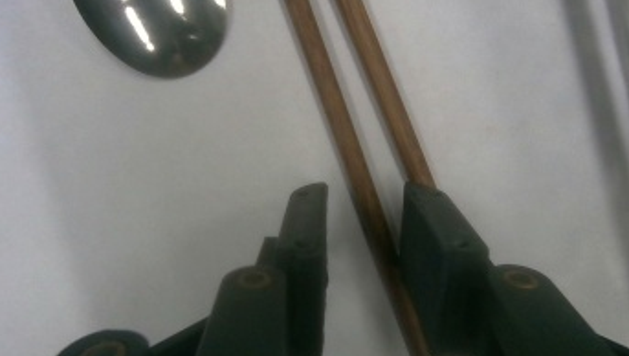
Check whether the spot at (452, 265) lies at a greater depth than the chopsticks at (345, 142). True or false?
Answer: False.
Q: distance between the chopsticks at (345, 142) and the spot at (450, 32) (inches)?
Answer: 1.7 inches.
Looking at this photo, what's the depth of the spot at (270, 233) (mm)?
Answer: 115 millimeters.
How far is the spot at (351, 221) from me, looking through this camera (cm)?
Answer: 11.4 centimeters.
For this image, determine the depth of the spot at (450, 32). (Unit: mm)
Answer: 112 millimeters.
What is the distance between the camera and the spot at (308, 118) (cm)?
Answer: 11.4 centimeters.
